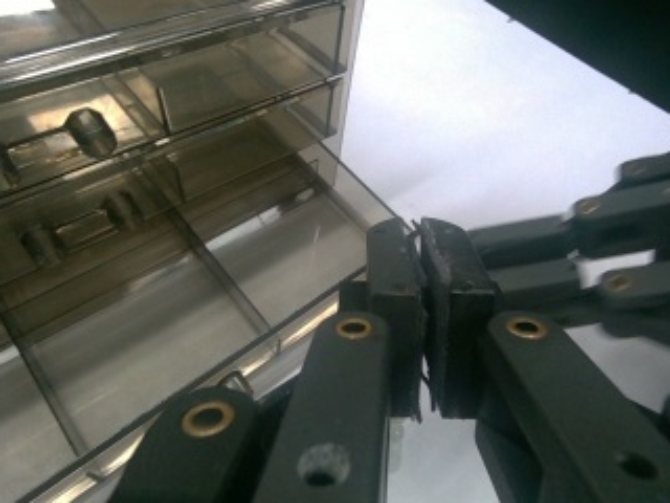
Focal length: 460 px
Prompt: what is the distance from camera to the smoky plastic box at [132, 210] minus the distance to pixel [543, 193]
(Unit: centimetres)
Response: around -11.0 centimeters

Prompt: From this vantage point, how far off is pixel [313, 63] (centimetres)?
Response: around 17.8 centimeters

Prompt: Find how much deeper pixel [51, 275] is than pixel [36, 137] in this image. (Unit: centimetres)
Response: around 6.3 centimeters

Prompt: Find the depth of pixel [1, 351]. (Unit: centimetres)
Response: around 17.9 centimeters

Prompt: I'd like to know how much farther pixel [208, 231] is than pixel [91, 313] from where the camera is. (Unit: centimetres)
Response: around 3.0 centimeters

